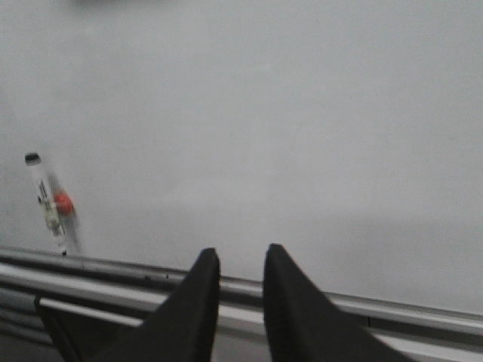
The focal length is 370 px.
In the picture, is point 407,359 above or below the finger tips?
below
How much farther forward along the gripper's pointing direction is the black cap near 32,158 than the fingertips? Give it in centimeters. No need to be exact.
28 centimeters
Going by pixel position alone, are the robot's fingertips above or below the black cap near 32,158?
below
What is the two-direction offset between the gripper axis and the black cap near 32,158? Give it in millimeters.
222 millimeters left, then 54 millimeters down
